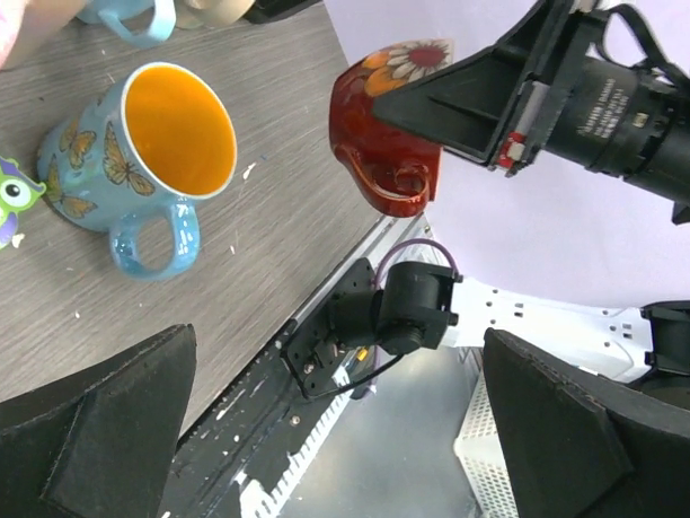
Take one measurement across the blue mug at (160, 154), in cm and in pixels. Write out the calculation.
Actual size ≈ 12.8 cm
Edge pixels: (92, 229), (215, 95)
Size in the image = √((215 - 92)² + (229 - 95)²) = 182 px
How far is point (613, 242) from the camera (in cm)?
68.8
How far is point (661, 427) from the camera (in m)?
0.069
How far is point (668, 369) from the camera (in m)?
0.440
